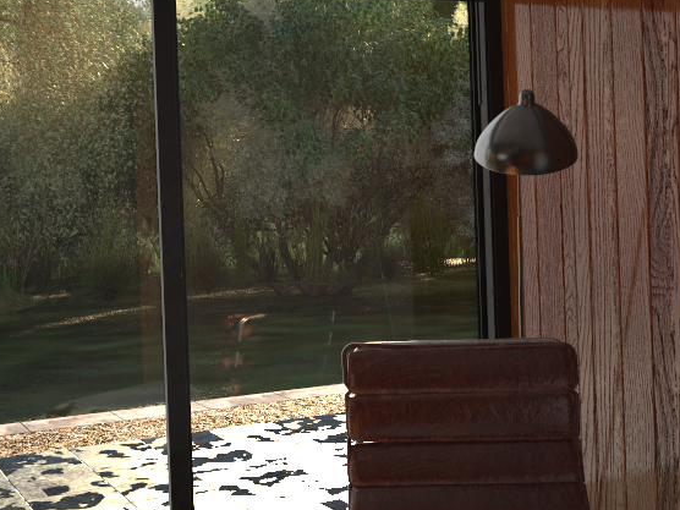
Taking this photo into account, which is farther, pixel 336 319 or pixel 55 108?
pixel 336 319

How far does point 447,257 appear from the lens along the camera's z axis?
3410 mm

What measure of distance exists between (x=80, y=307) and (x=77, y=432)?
12.9 inches

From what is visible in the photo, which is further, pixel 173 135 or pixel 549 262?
pixel 549 262

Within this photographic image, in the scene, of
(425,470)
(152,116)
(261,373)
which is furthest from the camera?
(261,373)

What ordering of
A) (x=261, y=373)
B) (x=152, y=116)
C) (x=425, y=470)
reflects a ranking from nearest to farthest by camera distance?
(x=425, y=470), (x=152, y=116), (x=261, y=373)

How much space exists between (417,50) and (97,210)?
113cm

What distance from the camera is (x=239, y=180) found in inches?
121

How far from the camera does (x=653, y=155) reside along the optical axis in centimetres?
285

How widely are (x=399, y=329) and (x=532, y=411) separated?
713 mm

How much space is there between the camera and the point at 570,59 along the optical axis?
3117mm

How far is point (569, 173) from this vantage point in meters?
3.15

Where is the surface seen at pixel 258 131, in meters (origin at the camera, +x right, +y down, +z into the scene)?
(-0.23, -0.36, 3.10)

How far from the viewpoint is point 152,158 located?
2.92 metres

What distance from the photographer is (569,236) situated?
10.4ft

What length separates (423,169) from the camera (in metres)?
3.36

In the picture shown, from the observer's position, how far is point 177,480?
298 centimetres

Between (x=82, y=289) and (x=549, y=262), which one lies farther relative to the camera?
(x=549, y=262)

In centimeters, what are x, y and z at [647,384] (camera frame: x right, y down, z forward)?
(82, 34, 293)

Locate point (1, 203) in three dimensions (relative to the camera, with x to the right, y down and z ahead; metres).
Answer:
(-0.86, -0.13, 2.74)

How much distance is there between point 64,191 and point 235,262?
0.54 meters

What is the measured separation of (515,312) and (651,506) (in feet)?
2.44

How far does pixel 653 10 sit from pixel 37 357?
72.2 inches
